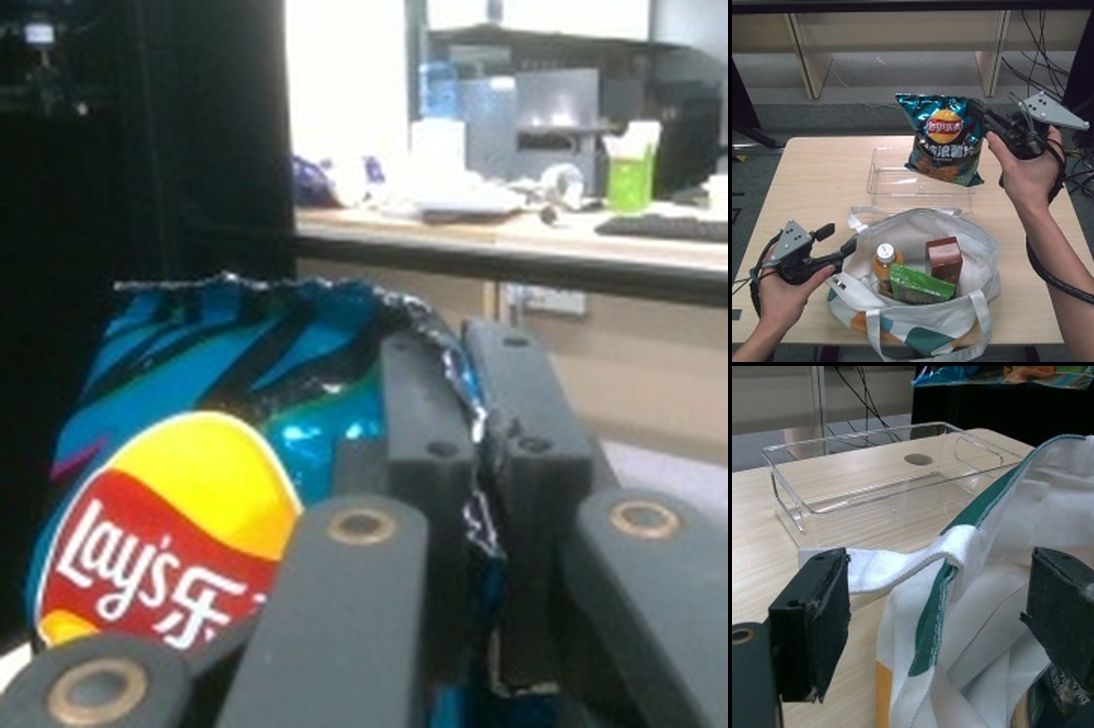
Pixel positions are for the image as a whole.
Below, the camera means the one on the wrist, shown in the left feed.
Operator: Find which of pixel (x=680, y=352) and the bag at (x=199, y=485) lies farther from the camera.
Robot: Farther: pixel (x=680, y=352)
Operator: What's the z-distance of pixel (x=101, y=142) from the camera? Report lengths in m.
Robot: Somewhere near 1.452 m.
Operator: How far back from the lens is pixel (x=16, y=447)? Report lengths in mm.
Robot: Roughly 1450 mm from the viewpoint.
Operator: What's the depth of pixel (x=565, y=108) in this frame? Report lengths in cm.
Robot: That's 362.9 cm.
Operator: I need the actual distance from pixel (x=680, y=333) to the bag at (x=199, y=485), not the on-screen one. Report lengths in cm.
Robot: It's about 151.4 cm.
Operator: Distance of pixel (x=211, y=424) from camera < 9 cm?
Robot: No.
